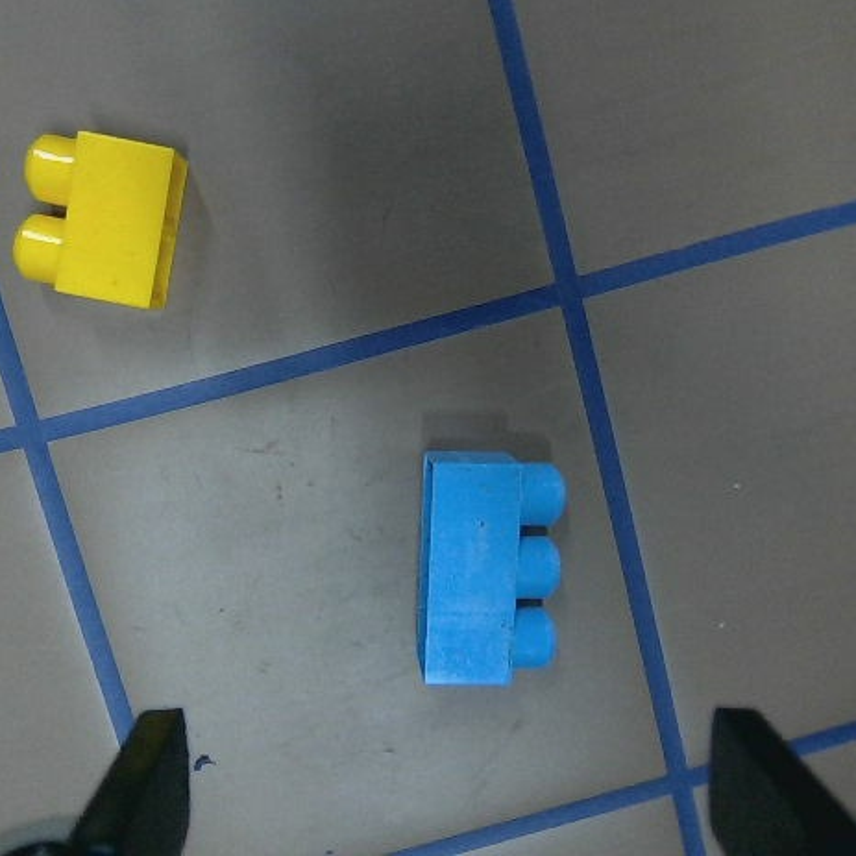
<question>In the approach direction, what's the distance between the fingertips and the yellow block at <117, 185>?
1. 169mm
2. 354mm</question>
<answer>1. 169mm</answer>
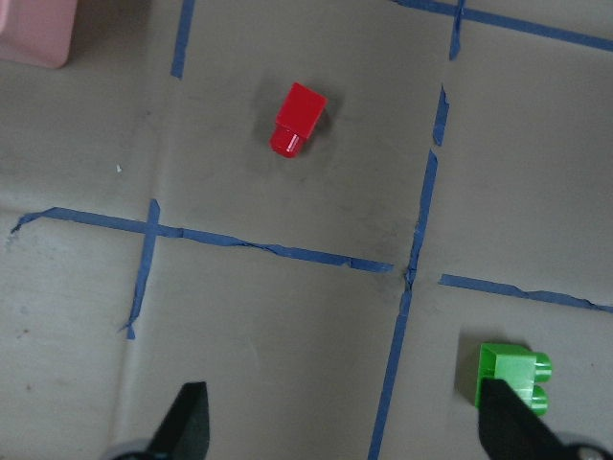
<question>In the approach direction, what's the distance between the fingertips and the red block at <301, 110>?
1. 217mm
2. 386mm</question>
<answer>1. 217mm</answer>
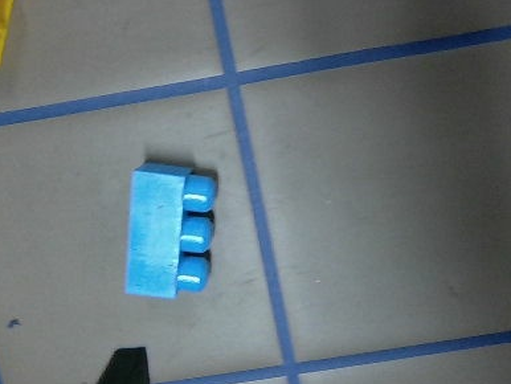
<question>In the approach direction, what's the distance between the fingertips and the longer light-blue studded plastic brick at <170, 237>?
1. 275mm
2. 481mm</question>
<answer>1. 275mm</answer>
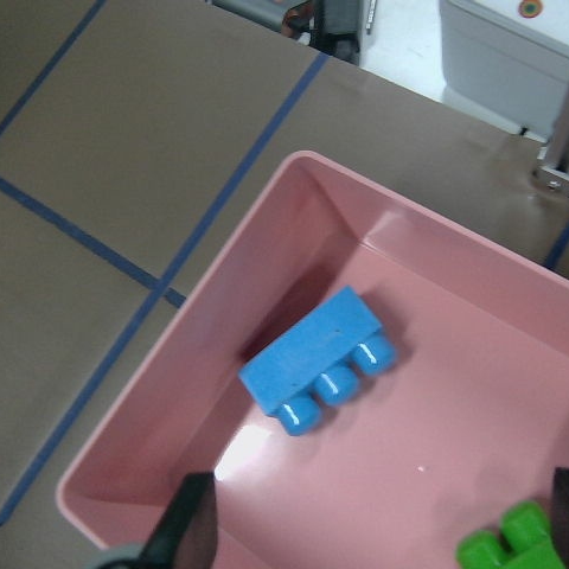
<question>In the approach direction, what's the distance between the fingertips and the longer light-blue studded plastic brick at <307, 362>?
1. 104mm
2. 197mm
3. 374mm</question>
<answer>2. 197mm</answer>
